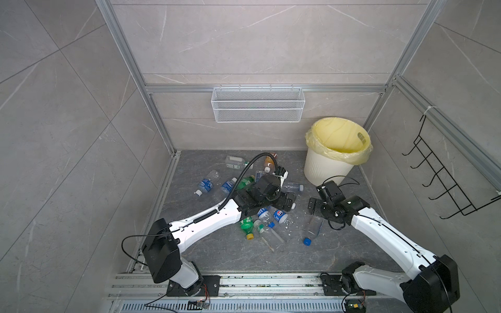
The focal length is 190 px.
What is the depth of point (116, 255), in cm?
77.5
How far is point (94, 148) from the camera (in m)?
0.660
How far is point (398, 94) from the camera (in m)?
0.906
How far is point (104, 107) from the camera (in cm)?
71.0
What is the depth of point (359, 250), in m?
0.845
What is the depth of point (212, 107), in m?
0.888
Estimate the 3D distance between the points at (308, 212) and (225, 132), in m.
0.691
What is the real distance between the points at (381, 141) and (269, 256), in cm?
84.2
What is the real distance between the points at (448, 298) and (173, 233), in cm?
61.8
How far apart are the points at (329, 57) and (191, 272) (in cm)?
100.7
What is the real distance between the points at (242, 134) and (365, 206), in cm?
80.2
